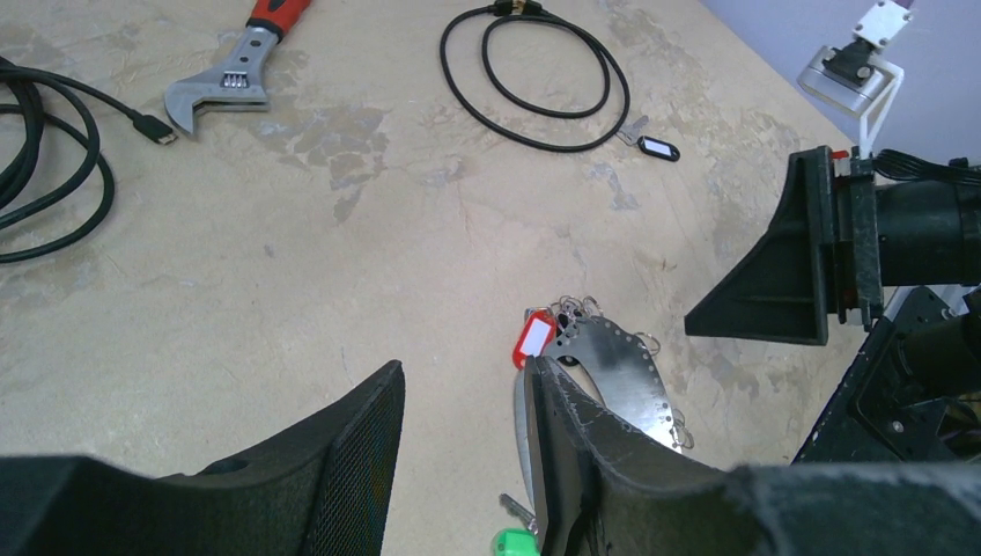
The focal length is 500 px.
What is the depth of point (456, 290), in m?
0.37
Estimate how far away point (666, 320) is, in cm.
41.2
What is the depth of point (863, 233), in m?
0.24
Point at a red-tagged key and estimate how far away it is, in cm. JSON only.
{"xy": [539, 327], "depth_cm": 37.0}
